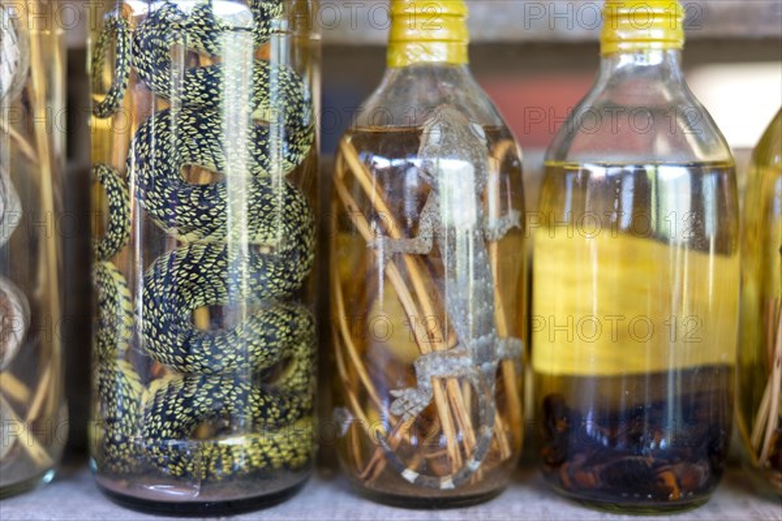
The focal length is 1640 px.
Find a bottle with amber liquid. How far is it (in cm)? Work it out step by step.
Pixel: (763, 314)
Endpoints: (760, 489), (781, 111)
Apparent size = √((781 − 760)² + (489 − 111)²) = 379 px
True size ≈ 12.0 cm
Distance from the camera = focal length × true size / apparent size = 1640 × 12.0 / 379 = 51.9 cm
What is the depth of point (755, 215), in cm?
52.5
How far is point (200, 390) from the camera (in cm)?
49.5
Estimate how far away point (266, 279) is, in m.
0.501
